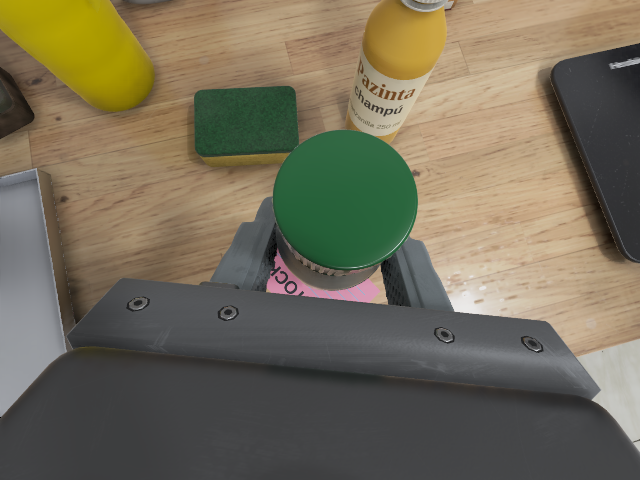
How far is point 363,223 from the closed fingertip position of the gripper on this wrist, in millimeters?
83

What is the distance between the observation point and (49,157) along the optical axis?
11.94 inches

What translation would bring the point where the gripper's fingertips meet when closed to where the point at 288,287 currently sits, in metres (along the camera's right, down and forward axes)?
(-0.036, 0.056, 0.127)

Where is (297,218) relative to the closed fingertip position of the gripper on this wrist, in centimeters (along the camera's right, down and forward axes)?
(-1.2, 0.5, -8.2)

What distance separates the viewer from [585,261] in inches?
11.98

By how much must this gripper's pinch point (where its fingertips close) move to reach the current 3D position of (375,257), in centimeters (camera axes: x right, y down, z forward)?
(0.9, 1.5, -8.3)

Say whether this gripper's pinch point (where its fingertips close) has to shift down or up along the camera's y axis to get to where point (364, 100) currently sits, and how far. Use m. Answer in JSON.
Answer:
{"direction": "up", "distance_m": 0.100}

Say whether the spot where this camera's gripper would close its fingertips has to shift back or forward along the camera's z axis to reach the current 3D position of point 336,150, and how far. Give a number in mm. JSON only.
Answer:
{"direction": "back", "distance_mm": 79}

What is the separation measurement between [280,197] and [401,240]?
34 mm

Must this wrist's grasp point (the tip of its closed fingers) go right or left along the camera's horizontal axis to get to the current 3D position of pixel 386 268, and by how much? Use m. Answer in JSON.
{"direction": "right", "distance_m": 0.024}

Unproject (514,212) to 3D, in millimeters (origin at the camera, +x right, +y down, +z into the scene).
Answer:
(197, -28, 310)

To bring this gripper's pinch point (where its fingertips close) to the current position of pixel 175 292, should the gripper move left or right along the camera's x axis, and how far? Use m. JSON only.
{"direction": "left", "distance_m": 0.041}

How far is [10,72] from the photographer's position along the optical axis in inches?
12.44

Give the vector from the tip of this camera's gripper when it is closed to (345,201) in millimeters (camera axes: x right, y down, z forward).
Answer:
(1, 1, -81)

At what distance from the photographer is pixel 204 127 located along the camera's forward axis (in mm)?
279

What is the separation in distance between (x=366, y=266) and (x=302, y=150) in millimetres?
36

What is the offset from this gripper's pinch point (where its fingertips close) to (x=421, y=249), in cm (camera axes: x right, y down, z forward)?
(3.6, 1.5, -3.7)

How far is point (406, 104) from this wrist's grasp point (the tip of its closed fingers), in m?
0.14

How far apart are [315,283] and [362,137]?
0.06 metres

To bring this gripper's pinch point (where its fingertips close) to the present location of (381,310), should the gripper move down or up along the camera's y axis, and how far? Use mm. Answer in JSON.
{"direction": "down", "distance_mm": 28}
